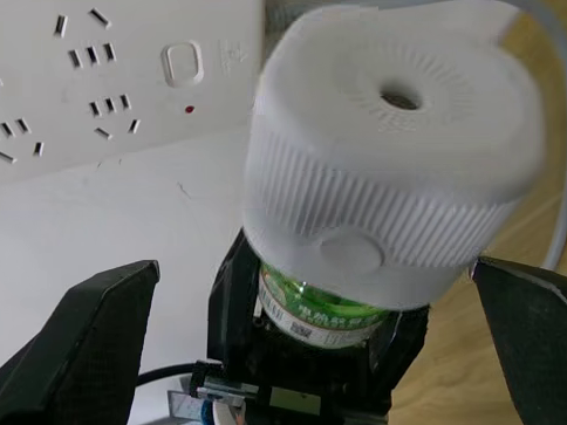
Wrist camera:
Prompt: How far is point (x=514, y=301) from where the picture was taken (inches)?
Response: Around 3.2 inches.

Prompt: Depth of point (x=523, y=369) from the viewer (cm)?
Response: It's 8.3 centimeters away.

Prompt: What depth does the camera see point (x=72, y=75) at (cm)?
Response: That's 17.2 centimeters.

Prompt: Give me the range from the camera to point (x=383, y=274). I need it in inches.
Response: I'd estimate 3.5 inches.

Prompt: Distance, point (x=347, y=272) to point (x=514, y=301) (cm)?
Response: About 3.0 centimeters apart.

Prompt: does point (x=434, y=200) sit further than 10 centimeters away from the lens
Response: no

